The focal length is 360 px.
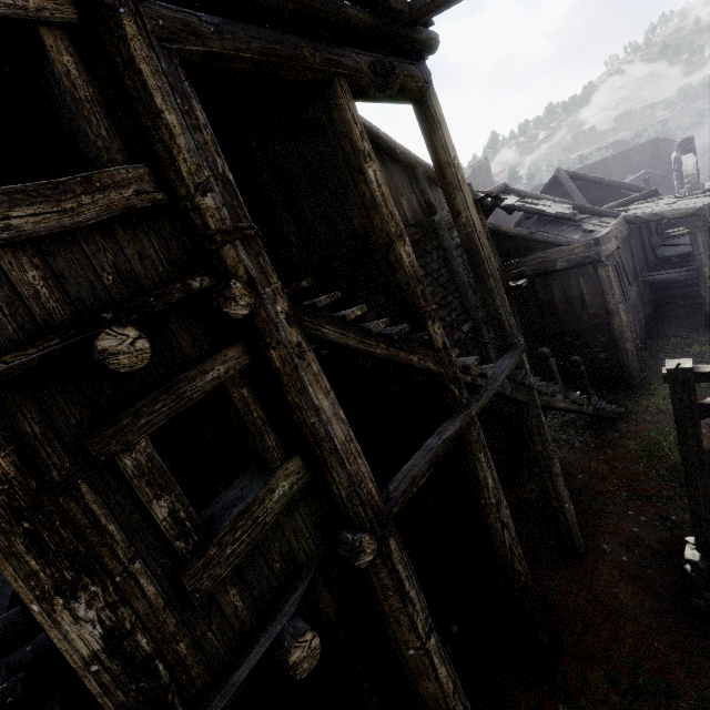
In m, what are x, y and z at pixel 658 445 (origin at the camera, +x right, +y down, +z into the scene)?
(8.69, 2.59, 10.16)

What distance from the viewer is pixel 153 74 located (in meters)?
2.81

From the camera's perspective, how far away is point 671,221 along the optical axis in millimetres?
22891

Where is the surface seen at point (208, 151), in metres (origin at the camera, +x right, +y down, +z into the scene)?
(-1.25, -1.74, 3.03)

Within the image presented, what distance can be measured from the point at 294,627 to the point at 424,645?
204 cm

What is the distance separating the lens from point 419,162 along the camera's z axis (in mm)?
9023

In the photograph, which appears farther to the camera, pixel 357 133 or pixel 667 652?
pixel 667 652

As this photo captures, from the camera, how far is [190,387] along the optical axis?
9.46ft

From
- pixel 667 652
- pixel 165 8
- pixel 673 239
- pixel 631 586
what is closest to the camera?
pixel 165 8

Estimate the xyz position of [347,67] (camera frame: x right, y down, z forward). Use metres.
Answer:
(-0.09, -3.48, 4.29)

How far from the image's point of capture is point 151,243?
2.93 metres

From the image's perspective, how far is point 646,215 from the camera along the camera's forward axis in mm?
14766

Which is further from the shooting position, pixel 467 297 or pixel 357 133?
pixel 467 297

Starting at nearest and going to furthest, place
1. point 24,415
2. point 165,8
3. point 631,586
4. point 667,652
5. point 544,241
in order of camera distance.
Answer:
point 24,415
point 165,8
point 667,652
point 631,586
point 544,241

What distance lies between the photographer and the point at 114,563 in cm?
247

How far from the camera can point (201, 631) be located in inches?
109

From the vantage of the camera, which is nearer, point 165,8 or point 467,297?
point 165,8

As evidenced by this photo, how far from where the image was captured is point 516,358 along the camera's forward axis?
668 cm

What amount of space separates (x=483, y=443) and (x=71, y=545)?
4973 millimetres

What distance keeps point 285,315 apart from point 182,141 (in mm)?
1642

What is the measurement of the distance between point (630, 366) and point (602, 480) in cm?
520

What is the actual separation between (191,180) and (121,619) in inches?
130

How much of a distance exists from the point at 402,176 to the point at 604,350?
10044mm
